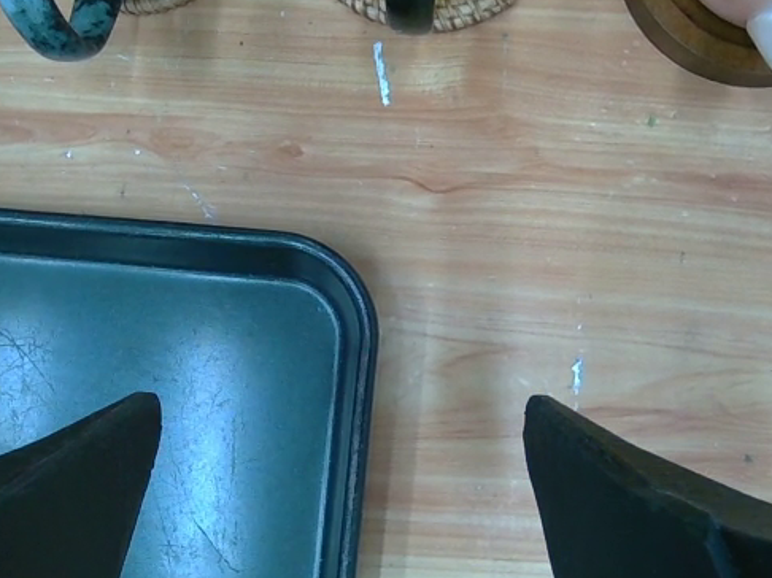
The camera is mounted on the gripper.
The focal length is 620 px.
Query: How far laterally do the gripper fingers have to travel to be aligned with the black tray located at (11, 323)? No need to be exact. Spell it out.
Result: left fourteen centimetres
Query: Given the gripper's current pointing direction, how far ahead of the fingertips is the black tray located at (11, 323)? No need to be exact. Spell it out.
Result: eight centimetres
